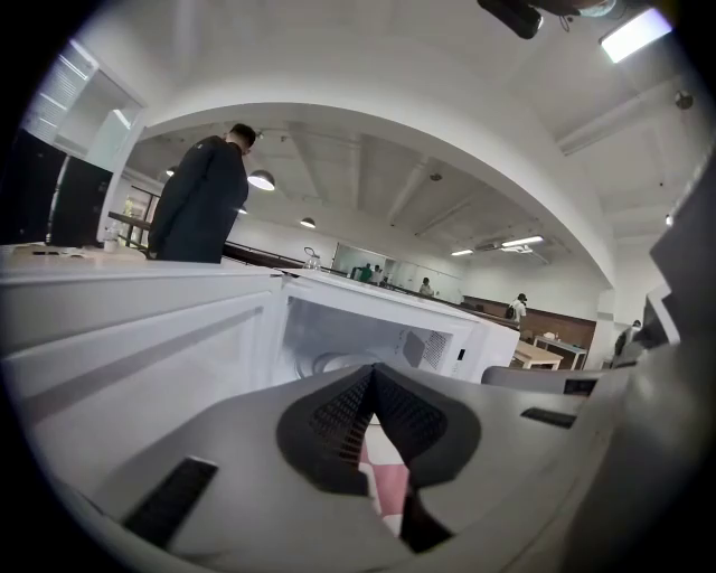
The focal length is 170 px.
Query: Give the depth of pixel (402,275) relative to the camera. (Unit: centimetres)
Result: approximately 458.7 cm
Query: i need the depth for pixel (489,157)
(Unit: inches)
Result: approximately 39.2 in
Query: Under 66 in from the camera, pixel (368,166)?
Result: no
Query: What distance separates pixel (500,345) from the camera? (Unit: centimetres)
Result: approximately 24.3 cm
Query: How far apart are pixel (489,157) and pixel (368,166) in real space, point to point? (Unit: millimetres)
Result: approximately 2405 mm
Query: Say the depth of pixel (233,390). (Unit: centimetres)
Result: approximately 14.6 cm
